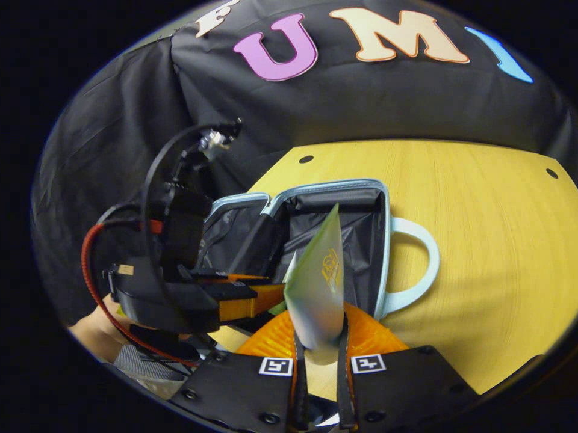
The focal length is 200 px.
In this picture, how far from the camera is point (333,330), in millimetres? Somewhere near 81 millimetres.
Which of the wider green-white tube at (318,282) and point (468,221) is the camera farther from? The more distant is point (468,221).
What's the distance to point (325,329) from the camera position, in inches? Roughly 3.0 inches.
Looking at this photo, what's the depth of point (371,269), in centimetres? 26.1 centimetres from the camera.
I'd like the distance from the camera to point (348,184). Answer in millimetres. It's about 348 millimetres away.
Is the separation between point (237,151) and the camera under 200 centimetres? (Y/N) Y
